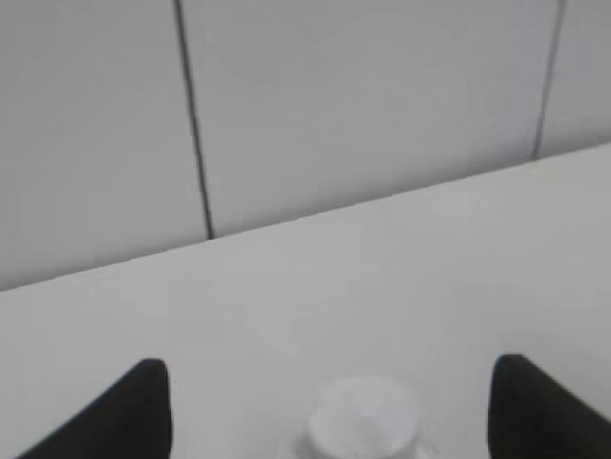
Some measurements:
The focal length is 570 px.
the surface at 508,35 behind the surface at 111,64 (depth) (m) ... 0.13
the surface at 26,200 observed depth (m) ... 0.47
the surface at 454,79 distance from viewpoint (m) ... 0.58
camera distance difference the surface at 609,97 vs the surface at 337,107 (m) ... 0.11
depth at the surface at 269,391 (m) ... 0.34
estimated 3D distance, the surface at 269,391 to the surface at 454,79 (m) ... 0.38
